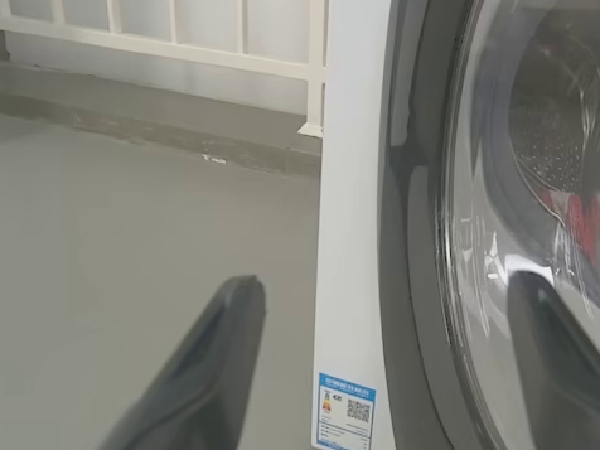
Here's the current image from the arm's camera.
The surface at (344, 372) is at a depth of 66.3 cm.
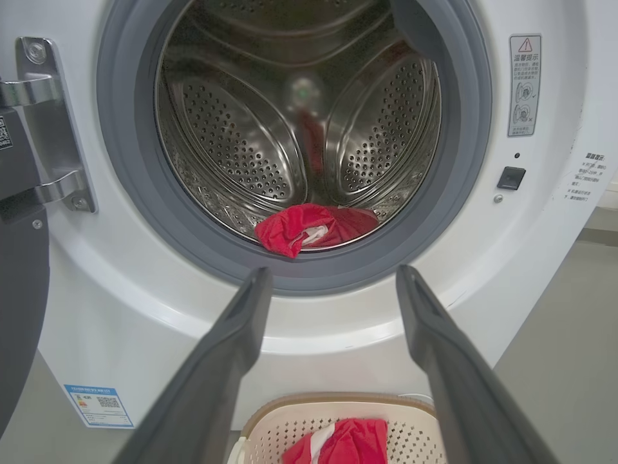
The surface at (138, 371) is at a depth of 40.1 cm.
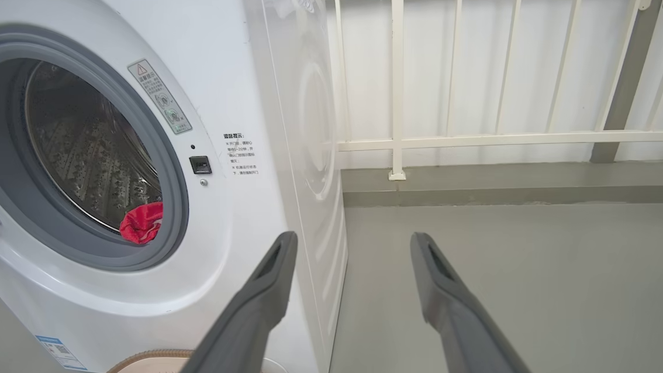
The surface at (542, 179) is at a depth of 104.7 cm.
